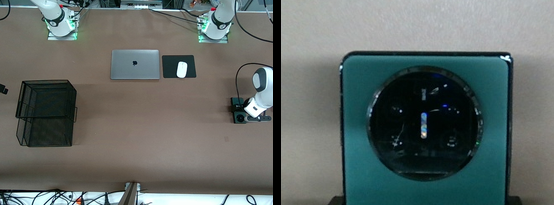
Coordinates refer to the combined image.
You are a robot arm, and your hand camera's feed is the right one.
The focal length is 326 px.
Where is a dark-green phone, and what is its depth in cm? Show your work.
Location: (425, 158)
Opposite edges: (344, 168), (509, 168)
Size in pixels = 509 − 344 = 165 px
True size ≈ 6.9 cm
Depth = focal length × true size ÷ size in pixels = 326 × 6.9 ÷ 165 = 13.6 cm
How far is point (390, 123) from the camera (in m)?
0.131
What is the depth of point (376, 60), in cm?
13.1
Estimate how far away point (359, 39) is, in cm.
14.5
